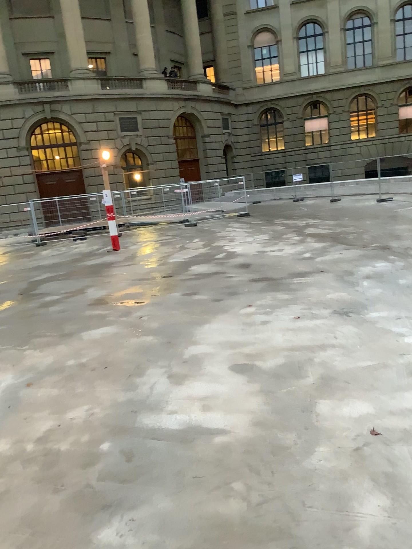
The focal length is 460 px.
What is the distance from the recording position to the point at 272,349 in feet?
15.2

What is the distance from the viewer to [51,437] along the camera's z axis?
11.7ft

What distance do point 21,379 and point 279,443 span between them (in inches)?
111

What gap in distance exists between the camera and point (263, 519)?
2.50 metres

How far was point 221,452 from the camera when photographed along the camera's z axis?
10.3ft

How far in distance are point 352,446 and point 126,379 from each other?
2221 millimetres

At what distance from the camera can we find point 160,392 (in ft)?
13.3

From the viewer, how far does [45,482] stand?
3.04 metres

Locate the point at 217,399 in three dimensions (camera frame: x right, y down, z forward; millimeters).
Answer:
(98, 1098, 3830)

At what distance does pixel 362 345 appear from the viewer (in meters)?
4.44

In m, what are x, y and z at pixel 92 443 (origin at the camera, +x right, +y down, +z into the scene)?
(-0.85, 1.32, 3.41)

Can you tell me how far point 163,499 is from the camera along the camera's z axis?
2.74 m

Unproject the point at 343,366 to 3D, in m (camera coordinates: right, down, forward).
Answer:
(1.24, 0.88, 4.07)

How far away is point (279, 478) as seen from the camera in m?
2.81

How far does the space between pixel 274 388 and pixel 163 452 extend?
3.76ft

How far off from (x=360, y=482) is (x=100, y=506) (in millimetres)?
1560
